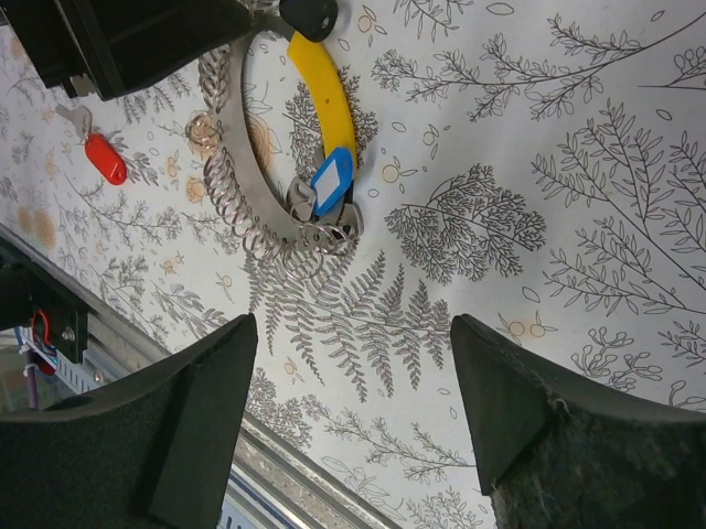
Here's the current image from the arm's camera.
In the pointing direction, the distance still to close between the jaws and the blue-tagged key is 90 mm.
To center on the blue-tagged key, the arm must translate left.
